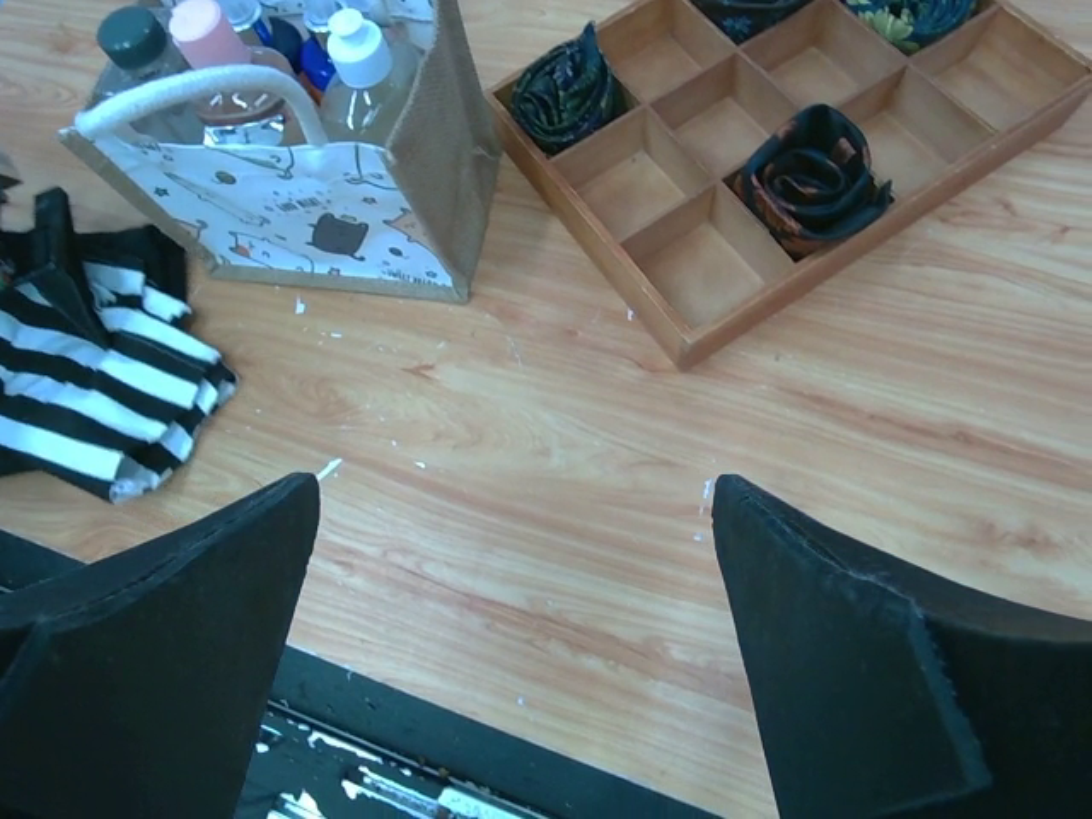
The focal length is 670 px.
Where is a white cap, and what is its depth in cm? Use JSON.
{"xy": [359, 50], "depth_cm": 34.8}
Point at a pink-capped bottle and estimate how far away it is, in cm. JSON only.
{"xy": [241, 118], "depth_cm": 37.2}
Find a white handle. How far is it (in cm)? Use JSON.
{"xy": [202, 84], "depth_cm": 27.9}
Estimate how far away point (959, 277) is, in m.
0.456
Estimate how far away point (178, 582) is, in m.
0.093
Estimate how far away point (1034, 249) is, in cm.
45.7
